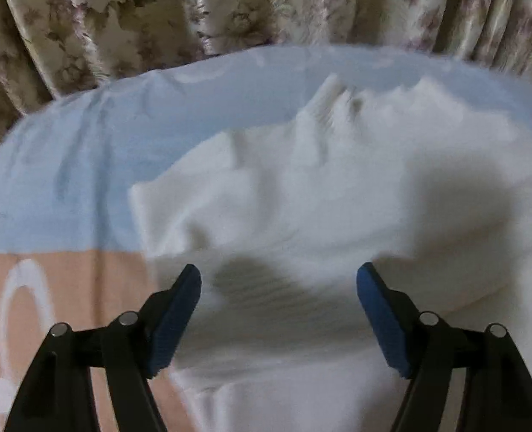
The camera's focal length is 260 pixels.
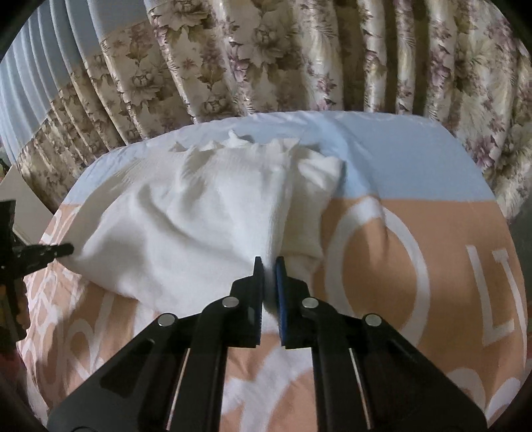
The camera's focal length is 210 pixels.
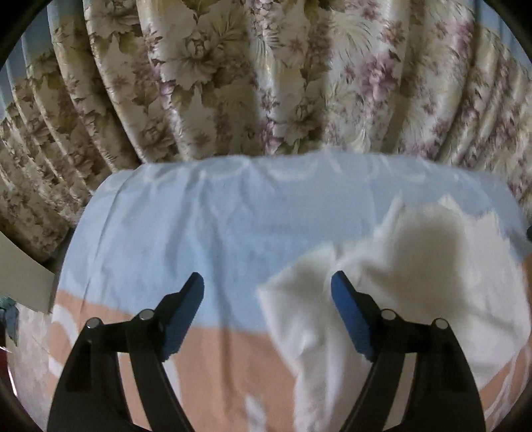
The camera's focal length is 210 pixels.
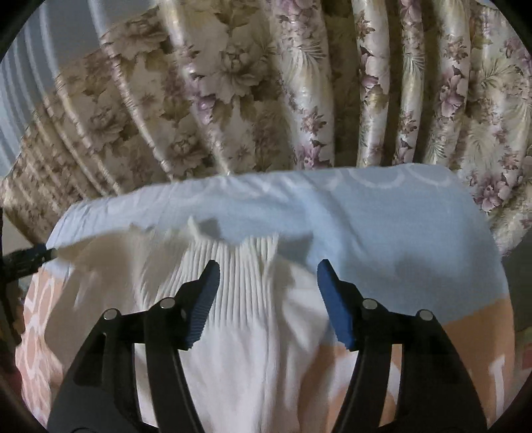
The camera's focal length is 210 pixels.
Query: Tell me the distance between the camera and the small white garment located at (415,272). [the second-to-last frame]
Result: 0.177 meters.
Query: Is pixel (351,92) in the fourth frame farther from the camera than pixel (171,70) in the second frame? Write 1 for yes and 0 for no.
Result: 0
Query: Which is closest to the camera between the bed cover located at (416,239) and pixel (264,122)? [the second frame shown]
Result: The bed cover located at (416,239).
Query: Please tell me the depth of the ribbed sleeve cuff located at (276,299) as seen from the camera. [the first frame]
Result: 0.135 meters.
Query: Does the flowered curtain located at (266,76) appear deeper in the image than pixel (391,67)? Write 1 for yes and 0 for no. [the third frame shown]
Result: 1
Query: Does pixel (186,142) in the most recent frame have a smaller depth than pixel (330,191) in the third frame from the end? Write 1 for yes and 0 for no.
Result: 0
